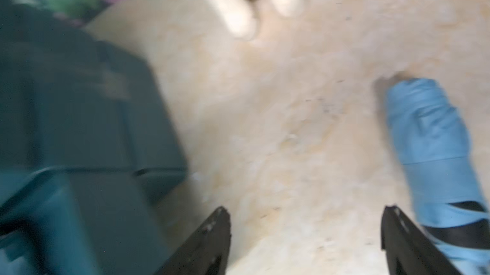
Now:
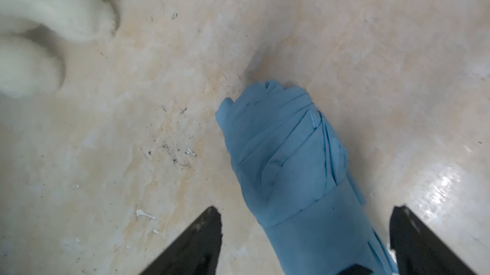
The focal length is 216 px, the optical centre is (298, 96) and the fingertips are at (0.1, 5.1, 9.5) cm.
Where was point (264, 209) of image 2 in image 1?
[424, 150]
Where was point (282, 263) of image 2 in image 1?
[419, 187]
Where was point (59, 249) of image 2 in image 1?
[227, 141]
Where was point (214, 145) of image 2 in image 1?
[358, 110]
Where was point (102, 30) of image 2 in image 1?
[297, 13]
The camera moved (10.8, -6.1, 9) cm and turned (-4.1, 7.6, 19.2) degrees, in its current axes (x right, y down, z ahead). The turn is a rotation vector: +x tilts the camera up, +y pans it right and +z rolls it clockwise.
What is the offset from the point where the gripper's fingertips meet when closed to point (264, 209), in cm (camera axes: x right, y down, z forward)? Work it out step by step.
Same point in image 1: (424, 150)
Lens distortion: small
With the camera's turn undone = (424, 150) rotated by (4.1, -7.6, -19.2) degrees = (395, 95)
Shift in x = 395 - 264 = 131 px
Pixels from centre = 395 - 298 = 97 px
Depth = (focal length · move right - pixels from centre · move ahead) / shift = (216 · 10.8 - 97 · 9) / 131 = (2332.8 - 873) / 131 = 1459.8 / 131 = 11.1 cm
Right of the camera ≈ -1.8 cm
Down from the camera ≈ 5.5 cm
Offset = (right, down, depth) - fingertips = (-1.8, 5.5, 11.1) - (0.1, 5.1, 9.5) = (-1.9, 0.4, 1.6) cm
Would the fingertips close on that exact spot? maybe
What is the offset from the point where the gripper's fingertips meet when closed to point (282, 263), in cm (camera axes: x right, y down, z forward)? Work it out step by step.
Same point in image 1: (419, 187)
Lens distortion: small
With the camera's turn undone = (419, 187) rotated by (4.1, -7.6, -19.2) degrees = (400, 128)
Shift in y = 128 - 263 = -135 px
Pixels from centre = 128 - 96 = 32 px
Depth = (focal length · move down - pixels from centre · move ahead) / shift = (216 · (-6.1) - 32 · 9) / (-135) = (-1317.6 - 288) / (-135) = -1605.6 / (-135) = 11.9 cm
Right of the camera ≈ -0.9 cm
Down from the camera ≈ 8.6 cm
Offset = (right, down, depth) - fingertips = (-0.9, 8.6, 11.9) - (0.1, 5.1, 9.5) = (-1.0, 3.5, 2.4) cm
Would the fingertips close on that exact spot? no
